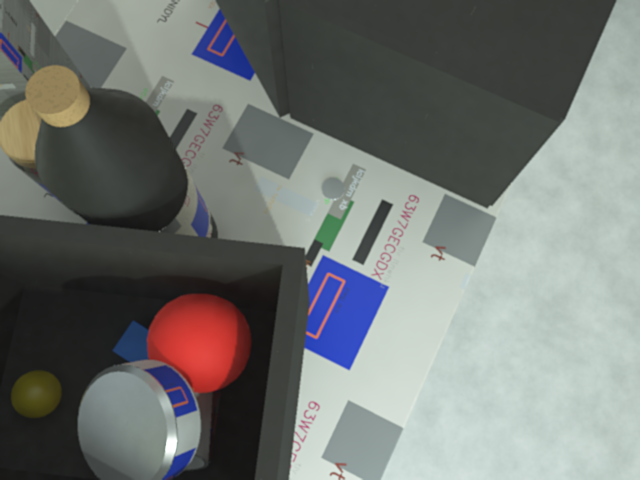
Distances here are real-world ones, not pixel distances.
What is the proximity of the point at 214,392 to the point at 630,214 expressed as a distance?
1.05 m

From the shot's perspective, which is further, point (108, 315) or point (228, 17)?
point (228, 17)

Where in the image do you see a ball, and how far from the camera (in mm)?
(36,394), 566 mm

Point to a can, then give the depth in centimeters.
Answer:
(139,422), 41.4 centimeters

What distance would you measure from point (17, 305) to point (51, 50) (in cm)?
24.9

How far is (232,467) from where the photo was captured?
1.930 feet

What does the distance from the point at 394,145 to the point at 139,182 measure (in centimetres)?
29.2

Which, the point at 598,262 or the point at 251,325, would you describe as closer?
the point at 251,325

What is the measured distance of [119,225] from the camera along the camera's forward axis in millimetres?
452

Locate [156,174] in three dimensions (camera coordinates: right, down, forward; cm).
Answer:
(-10.9, -4.4, 42.1)

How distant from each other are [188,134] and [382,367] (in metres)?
0.32

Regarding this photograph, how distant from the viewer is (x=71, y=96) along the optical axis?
349mm

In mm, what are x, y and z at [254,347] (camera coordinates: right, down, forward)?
(-64, 105, 618)

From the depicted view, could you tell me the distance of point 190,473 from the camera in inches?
23.11

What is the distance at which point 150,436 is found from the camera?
41.0 centimetres

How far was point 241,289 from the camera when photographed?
0.53 m

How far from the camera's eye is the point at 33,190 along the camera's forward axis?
26.13 inches

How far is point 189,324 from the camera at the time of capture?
0.45m
